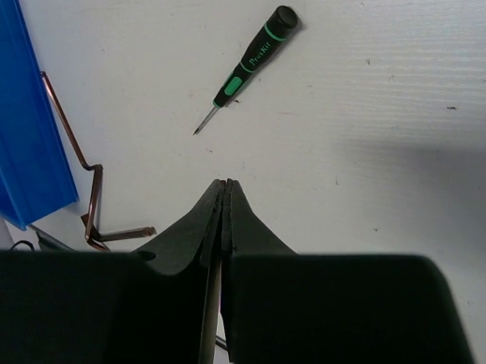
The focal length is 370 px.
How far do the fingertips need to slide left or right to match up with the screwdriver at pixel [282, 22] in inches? Right by 1.2 inches.
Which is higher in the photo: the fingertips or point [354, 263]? The fingertips.
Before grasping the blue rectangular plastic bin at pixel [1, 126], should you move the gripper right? No.
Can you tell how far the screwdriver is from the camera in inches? About 8.8 inches.
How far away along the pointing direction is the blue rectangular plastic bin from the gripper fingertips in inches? About 9.0 inches.
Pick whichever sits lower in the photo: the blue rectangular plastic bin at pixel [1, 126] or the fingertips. The fingertips.
